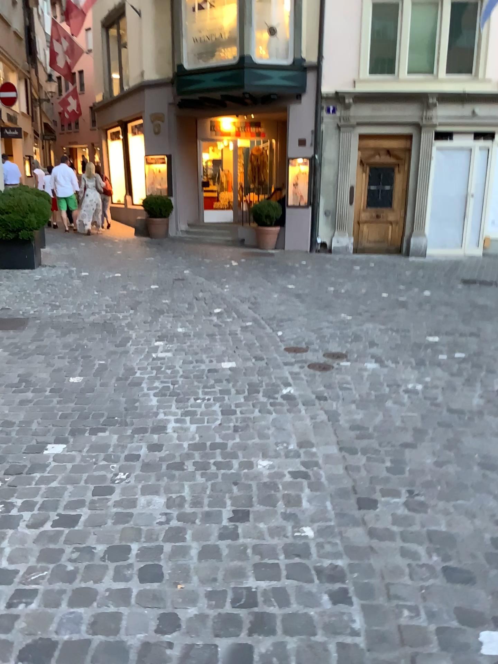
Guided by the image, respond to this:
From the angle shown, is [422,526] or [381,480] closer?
[422,526]

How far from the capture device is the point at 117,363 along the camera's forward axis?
4.11 m

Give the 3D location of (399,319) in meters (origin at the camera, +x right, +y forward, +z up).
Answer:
(1.37, 4.97, 0.05)

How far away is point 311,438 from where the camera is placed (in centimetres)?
294

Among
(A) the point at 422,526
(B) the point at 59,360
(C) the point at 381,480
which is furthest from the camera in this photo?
(B) the point at 59,360

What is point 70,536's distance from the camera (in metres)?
2.06

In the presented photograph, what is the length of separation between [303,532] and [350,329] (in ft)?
9.37

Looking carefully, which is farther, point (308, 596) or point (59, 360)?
point (59, 360)

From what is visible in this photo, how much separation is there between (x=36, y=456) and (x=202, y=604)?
4.25ft

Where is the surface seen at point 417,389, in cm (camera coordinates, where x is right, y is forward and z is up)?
(111, 359, -42)

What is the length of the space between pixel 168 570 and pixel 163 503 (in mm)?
413

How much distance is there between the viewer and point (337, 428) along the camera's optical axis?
3.07 meters

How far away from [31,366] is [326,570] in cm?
282

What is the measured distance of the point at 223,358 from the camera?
427 cm

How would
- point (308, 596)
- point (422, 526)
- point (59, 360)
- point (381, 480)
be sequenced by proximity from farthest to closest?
point (59, 360) > point (381, 480) > point (422, 526) > point (308, 596)

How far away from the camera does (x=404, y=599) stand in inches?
70.3

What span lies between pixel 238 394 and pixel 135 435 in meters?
0.83

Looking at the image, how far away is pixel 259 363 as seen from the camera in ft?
13.6

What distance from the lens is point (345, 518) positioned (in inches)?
87.1

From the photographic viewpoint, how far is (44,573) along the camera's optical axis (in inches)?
73.6

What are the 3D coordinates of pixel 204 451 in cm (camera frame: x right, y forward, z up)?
(-22, 276, -64)

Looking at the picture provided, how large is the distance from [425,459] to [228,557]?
122 cm
